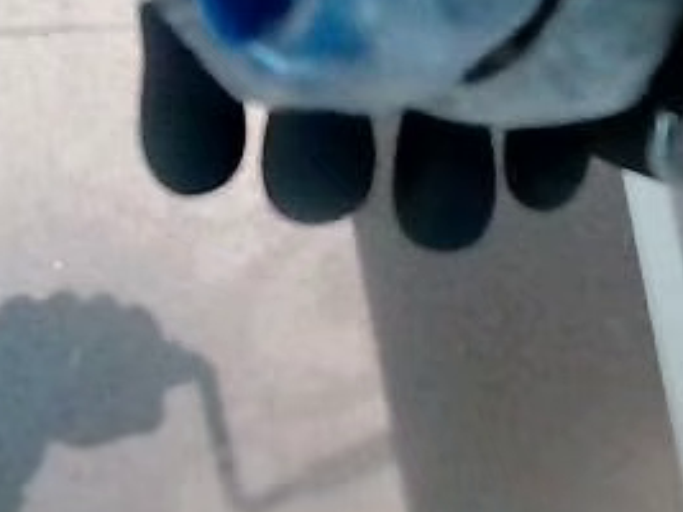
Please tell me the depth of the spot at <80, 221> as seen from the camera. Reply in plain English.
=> I'd estimate 18.7 inches.
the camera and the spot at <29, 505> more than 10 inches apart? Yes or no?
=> yes
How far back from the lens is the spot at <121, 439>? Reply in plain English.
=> Close to 18.6 inches.
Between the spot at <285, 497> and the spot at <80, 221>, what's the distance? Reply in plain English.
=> 8.2 inches or so.
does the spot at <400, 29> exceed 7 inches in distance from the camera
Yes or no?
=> no
